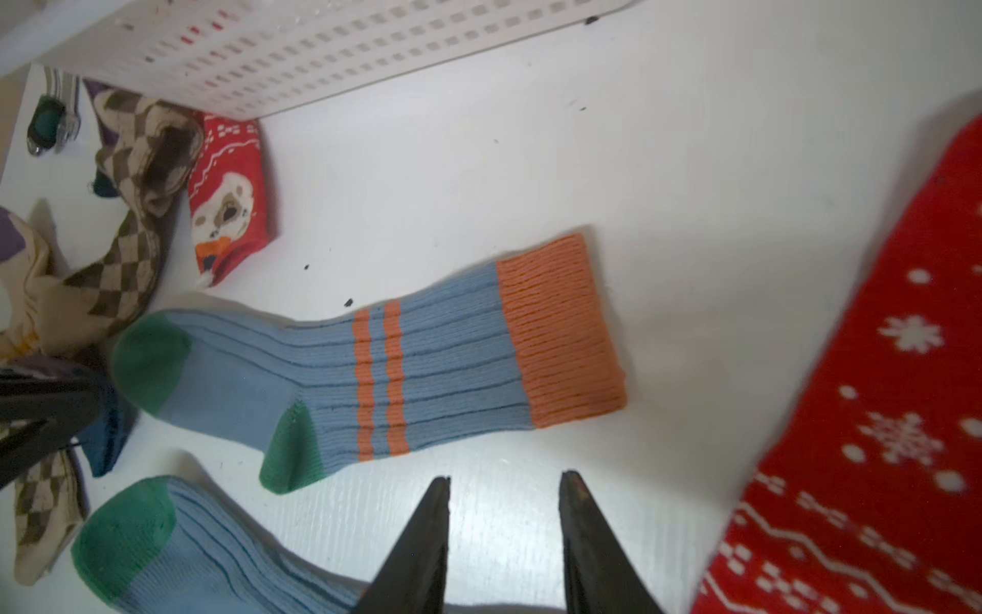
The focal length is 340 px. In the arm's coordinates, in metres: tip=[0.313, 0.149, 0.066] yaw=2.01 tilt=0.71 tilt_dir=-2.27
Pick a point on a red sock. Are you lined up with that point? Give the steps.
Red sock: at (854, 531)
Going straight down, the gripper lands at: (538, 453)
Error right in the picture ≈ 0.100 m
Error up in the picture ≈ -0.012 m
Picture right, in the arm's axes = (cos(yaw), sin(yaw)) = (cos(2.01), sin(2.01)) = (-0.425, 0.905)
Picture up, in the arm's axes = (-sin(yaw), cos(yaw)) = (-0.905, -0.425)
Move = error right × picture right + error up × picture up = 0.100 × (-0.425, 0.905) + (-0.012) × (-0.905, -0.425) = (-0.032, 0.096) m
Target = tip + move = (0.313, 0.149) + (-0.032, 0.096) = (0.281, 0.245) m
Length of the move = √((-0.032)² + 0.096²) = 0.101 m
Lined up (within 0.02 m)? 0.101 ≥ 0.02, so no
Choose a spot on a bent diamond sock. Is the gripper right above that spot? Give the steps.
Bent diamond sock: at (489, 352)
Going straight down, the gripper lands at: (538, 453)
Error right in the picture ≈ -0.023 m
Error up in the picture ≈ 0.041 m
Picture right, in the arm's axes = (cos(yaw), sin(yaw)) = (cos(2.01), sin(2.01)) = (-0.425, 0.905)
Picture up, in the arm's axes = (-sin(yaw), cos(yaw)) = (-0.905, -0.425)
Move = error right × picture right + error up × picture up = -0.023 × (-0.425, 0.905) + 0.041 × (-0.905, -0.425) = (-0.027, -0.038) m
Target = tip + move = (0.313, 0.149) + (-0.027, -0.038) = (0.286, 0.111) m
Length of the move = √((-0.027)² + (-0.038)²) = 0.047 m
Lined up (within 0.02 m)? 0.047 ≥ 0.02, so no
